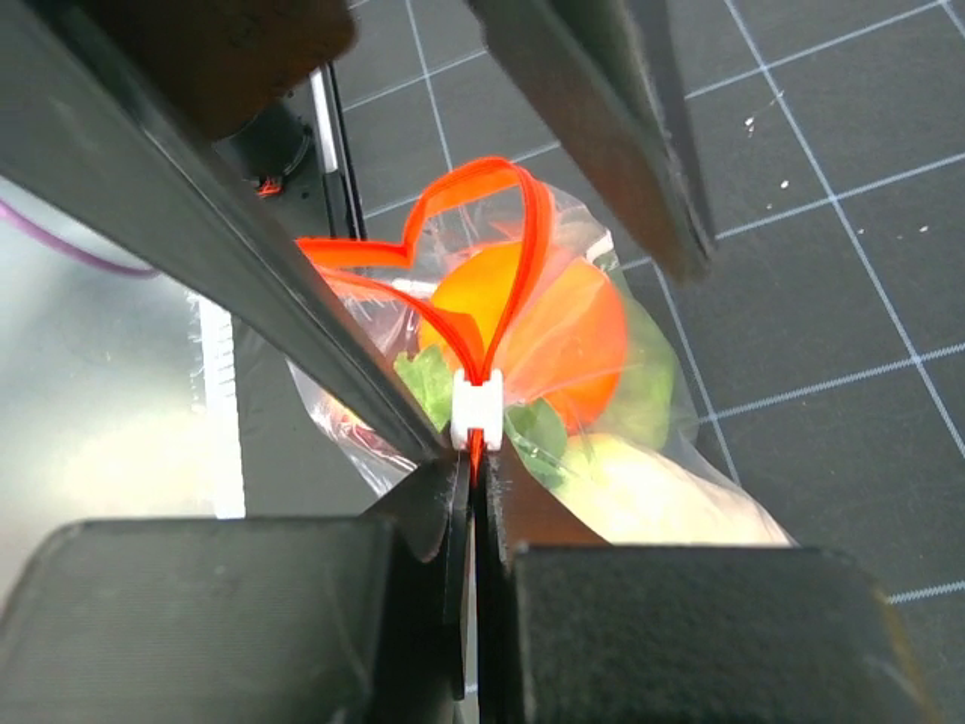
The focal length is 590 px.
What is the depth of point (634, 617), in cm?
3.1
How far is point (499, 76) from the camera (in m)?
0.44
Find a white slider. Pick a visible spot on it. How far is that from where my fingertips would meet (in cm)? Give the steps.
Where the fingertips would meet: pixel (473, 432), depth ≈ 14.9 cm
White slider: pixel (475, 411), depth ≈ 11.3 cm
Forward = object depth - fingertip depth = 11.3 - 14.9 = -3.6 cm
Right of the fingertips ≈ 0.1 cm
Down from the fingertips ≈ -0.9 cm
Distance = √(forward² + right² + down²) = √((-3.6)² + 0.1² + (-0.9)²) = 3.7 cm
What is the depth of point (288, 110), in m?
0.44
